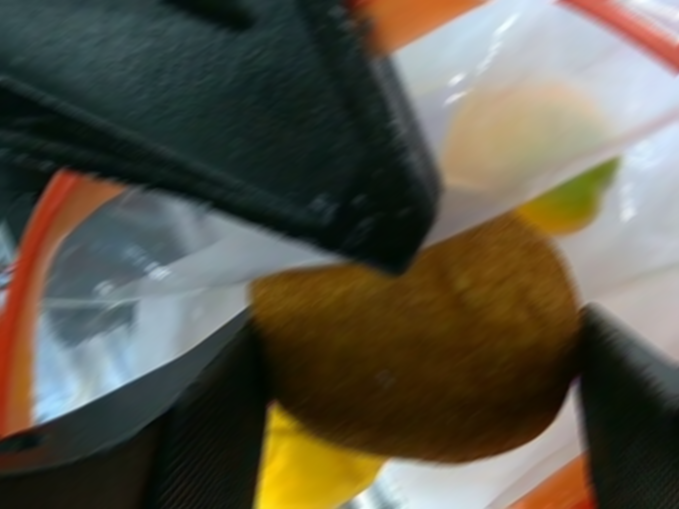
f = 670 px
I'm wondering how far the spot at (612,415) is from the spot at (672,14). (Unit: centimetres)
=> 28.3
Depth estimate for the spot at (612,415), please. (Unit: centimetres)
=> 11.7
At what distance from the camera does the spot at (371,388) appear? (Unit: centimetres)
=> 12.1
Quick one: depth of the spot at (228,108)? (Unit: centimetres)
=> 7.9
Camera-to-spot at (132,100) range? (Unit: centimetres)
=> 8.0
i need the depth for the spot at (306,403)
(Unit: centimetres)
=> 12.8
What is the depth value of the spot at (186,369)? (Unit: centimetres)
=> 12.6
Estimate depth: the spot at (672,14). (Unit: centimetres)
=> 32.5
